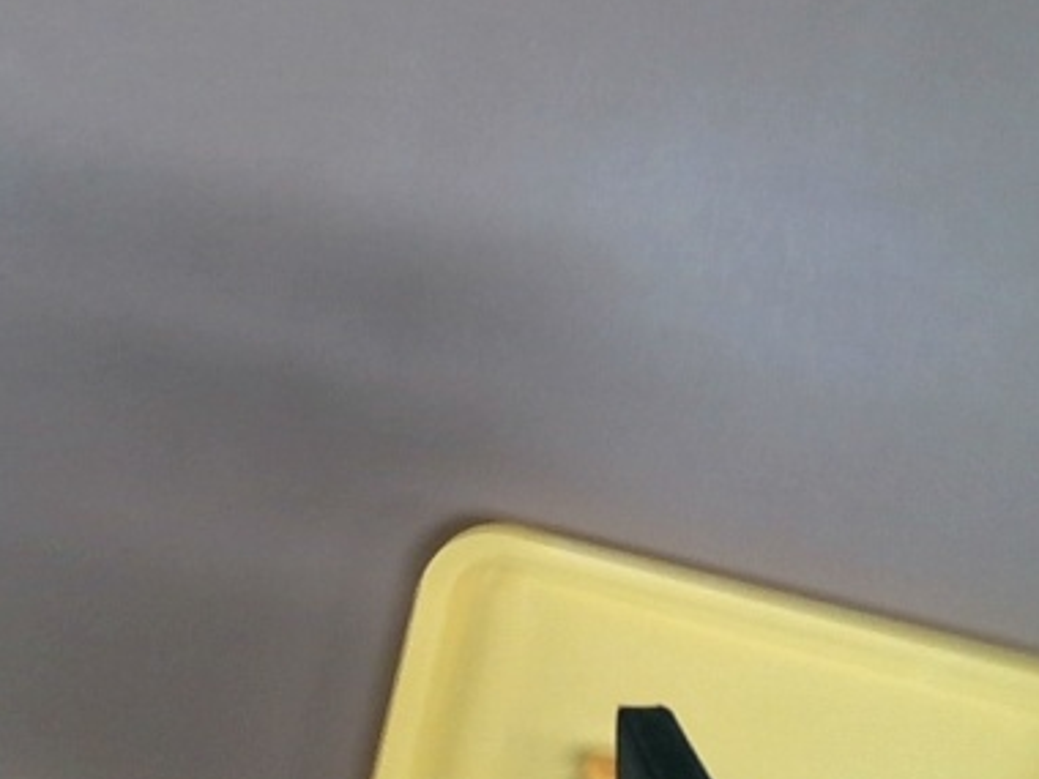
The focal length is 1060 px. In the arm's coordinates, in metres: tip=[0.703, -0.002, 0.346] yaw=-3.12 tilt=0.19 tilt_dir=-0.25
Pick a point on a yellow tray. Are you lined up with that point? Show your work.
Yellow tray: at (974, 763)
Spot straight below the gripper: (478, 421)
Gap right in the image ≈ 0.225 m
Gap up in the image ≈ -0.156 m
Image right, in the arm's axes = (cos(yaw), sin(yaw)) = (cos(-3.12), sin(-3.12)) = (-1.000, -0.022)
Image up, in the arm's axes = (-sin(yaw), cos(yaw)) = (0.022, -1.000)
Move = gap right × image right + gap up × image up = 0.225 × (-1.000, -0.022) + (-0.156) × (0.022, -1.000) = (-0.228, 0.151) m
Goal = tip + move = (0.703, -0.002) + (-0.228, 0.151) = (0.475, 0.149) m
Length of the move = √((-0.228)² + 0.151²) = 0.273 m
Lined up (within 0.02 m)? 0.273 ≥ 0.02, so no
